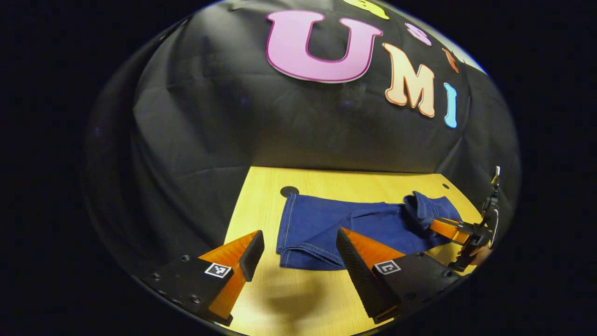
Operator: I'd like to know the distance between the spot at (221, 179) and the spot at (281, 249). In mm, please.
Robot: ~373 millimeters
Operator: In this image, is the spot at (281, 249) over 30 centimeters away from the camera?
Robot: nope
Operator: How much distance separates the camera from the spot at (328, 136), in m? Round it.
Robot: ~0.44 meters
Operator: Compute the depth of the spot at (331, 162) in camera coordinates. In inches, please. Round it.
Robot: ~20 inches
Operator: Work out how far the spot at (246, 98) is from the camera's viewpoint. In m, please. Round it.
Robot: ~0.34 meters
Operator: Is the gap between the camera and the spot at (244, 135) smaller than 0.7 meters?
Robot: yep
